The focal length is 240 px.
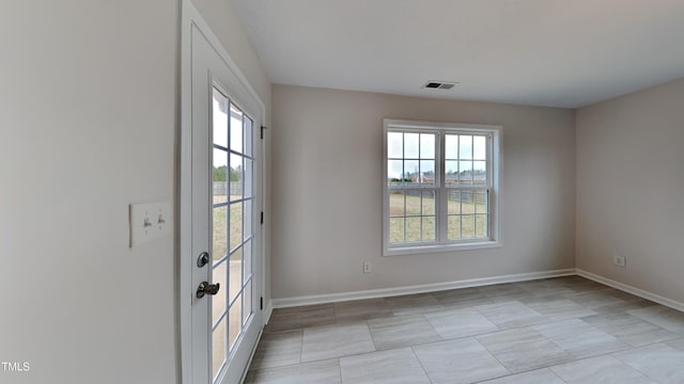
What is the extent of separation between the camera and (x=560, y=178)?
327 cm

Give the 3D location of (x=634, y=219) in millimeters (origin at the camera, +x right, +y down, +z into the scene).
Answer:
(3411, 318, 2785)

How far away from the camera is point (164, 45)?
2.65 feet

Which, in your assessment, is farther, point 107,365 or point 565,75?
point 565,75

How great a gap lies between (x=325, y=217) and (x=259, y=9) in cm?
185

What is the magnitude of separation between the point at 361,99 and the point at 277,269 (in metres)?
2.09

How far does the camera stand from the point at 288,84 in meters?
2.53

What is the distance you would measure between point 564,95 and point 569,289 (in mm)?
2323

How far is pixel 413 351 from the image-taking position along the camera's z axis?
186 centimetres

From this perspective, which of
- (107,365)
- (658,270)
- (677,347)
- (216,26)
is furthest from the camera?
(658,270)

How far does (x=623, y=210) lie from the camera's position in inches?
113

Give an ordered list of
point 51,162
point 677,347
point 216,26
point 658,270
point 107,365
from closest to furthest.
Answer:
point 51,162
point 107,365
point 216,26
point 677,347
point 658,270

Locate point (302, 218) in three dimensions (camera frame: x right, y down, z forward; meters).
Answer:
(-0.42, 0.28, 2.58)

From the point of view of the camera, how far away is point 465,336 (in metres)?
2.04

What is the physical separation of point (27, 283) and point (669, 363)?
336cm

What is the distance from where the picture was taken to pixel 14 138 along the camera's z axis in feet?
1.38

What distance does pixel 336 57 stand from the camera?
199cm

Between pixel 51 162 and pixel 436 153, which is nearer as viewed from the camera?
pixel 51 162

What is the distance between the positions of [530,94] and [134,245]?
3.72 meters

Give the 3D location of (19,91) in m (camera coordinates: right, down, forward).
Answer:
(-0.58, -0.18, 0.43)

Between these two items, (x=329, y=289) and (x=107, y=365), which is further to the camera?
(x=329, y=289)

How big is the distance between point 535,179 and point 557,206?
523 millimetres

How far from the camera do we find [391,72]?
88.0 inches
